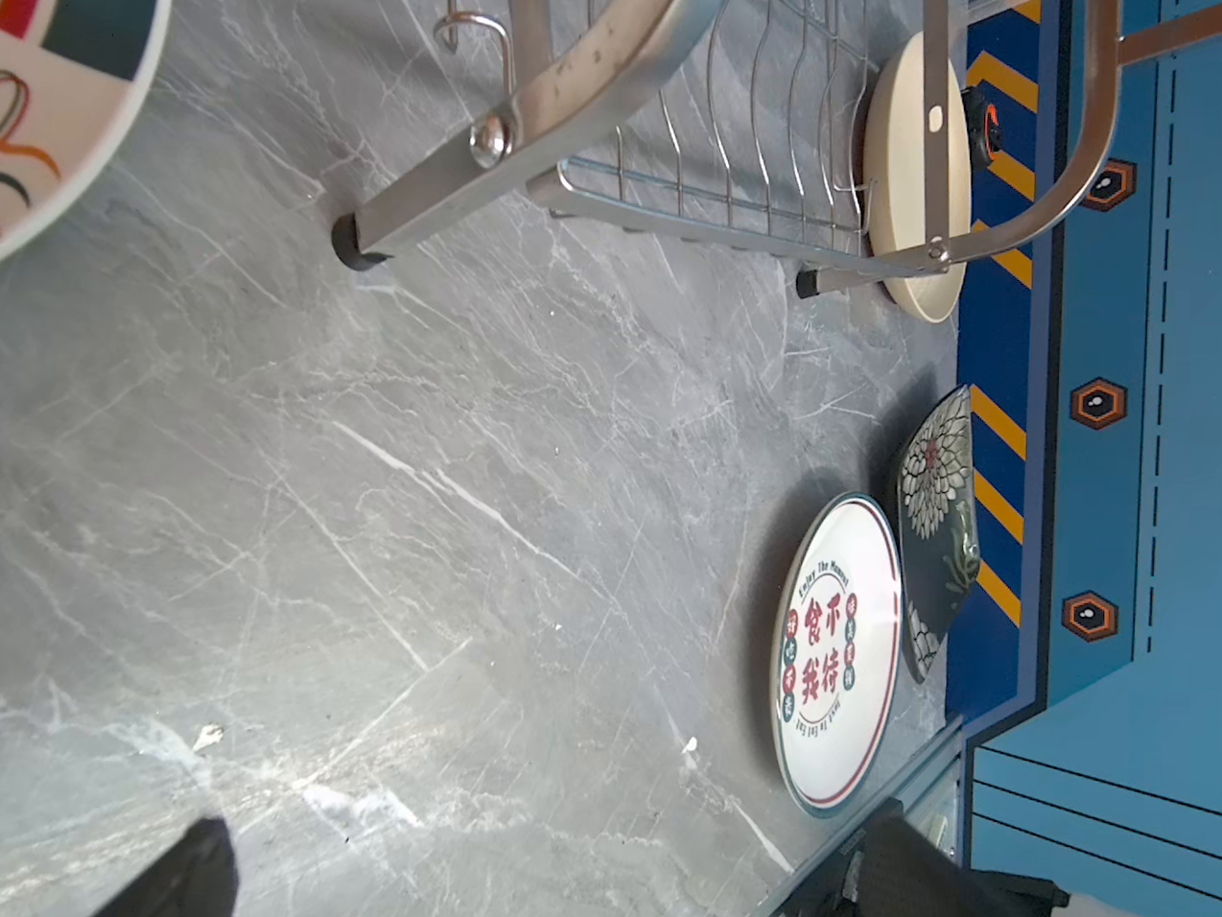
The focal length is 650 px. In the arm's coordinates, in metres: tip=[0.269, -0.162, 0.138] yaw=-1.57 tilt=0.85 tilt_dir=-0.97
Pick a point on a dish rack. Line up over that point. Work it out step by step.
Dish rack: at (740, 173)
Where the gripper would land: (239, 667)
Offset right in the image ≈ 0.264 m
Offset up in the image ≈ 0.208 m
Image right, in the arm's axes = (cos(yaw), sin(yaw)) = (cos(-1.57), sin(-1.57)) = (0.001, -1.000)
Image up, in the arm's axes = (-sin(yaw), cos(yaw)) = (1.000, 0.001)
Move = offset right · image right + offset up · image up = 0.264 · (0.001, -1.000) + 0.208 · (1.000, 0.001) = (0.208, -0.264) m
Target = tip + move = (0.269, -0.162) + (0.208, -0.264) = (0.477, -0.426) m
Distance to move = √(0.208² + (-0.264)²) = 0.336 m
Lined up before moving (within 0.02 m)? 0.336 ≥ 0.02, so no
